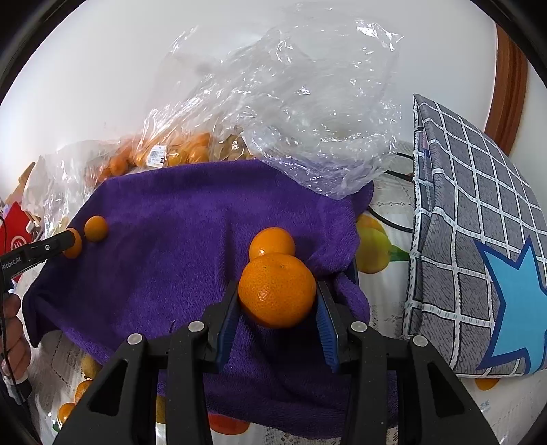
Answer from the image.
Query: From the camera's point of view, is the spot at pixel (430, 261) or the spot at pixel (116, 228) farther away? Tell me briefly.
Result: Farther: the spot at pixel (116, 228)
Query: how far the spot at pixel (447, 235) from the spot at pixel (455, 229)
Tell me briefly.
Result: roughly 15 millimeters
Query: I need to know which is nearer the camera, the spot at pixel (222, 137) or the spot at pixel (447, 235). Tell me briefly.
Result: Should be the spot at pixel (447, 235).
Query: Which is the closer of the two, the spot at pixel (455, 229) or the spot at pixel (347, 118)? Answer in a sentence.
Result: The spot at pixel (455, 229) is the nearer one.
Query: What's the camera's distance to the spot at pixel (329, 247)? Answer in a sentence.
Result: Its depth is about 137 millimeters.
